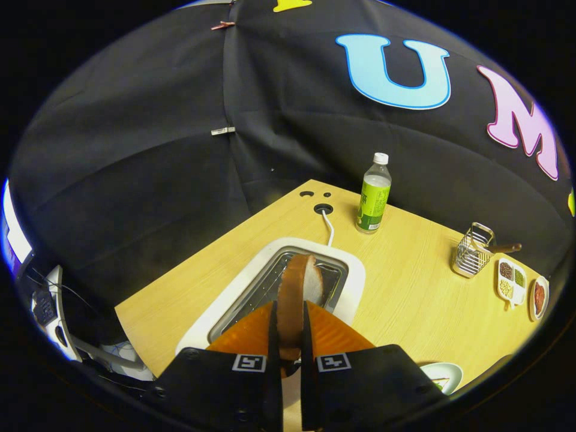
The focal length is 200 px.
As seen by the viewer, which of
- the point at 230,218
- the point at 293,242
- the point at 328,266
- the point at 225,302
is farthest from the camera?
the point at 230,218

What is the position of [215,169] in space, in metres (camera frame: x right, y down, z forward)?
(-0.305, -0.225, 0.766)

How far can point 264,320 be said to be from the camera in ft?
0.35

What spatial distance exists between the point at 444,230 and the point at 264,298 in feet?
1.82

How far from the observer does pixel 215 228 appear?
34.42 inches

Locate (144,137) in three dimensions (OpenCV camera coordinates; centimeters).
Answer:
(-48.6, -31.2, 48.0)

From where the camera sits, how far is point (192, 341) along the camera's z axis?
0.395ft

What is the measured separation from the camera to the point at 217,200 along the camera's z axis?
32.76 inches

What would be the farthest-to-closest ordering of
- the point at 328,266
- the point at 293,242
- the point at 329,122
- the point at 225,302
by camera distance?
the point at 329,122 > the point at 293,242 > the point at 328,266 > the point at 225,302

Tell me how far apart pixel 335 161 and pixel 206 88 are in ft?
1.99

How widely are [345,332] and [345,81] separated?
663 millimetres

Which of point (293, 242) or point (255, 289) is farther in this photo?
point (293, 242)

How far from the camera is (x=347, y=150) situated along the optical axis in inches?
23.51

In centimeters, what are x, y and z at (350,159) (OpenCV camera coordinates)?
(20.7, -21.8, 60.8)

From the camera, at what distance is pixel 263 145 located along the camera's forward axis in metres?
0.75

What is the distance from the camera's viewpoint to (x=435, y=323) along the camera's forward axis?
8.93 inches

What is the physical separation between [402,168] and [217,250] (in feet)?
1.90

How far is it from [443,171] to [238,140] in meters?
0.77

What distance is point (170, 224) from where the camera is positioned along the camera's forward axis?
68.6 centimetres

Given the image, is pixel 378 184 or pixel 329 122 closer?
pixel 378 184

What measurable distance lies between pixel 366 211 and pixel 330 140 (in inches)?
13.25

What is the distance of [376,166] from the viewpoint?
0.38 meters

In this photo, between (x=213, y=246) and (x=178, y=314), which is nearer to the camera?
(x=178, y=314)
